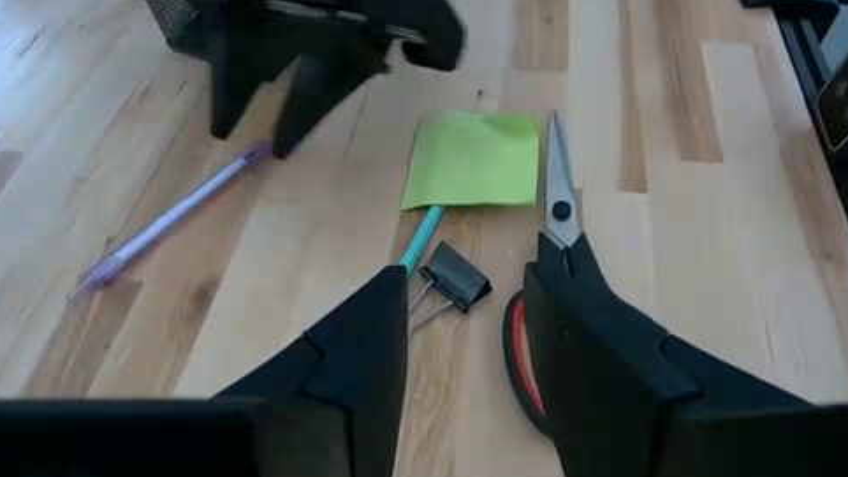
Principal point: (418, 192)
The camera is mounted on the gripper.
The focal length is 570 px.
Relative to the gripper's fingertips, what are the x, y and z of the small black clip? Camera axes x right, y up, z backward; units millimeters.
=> (6, -22, -176)
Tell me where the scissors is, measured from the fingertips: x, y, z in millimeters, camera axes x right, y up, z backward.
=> (64, -4, -188)
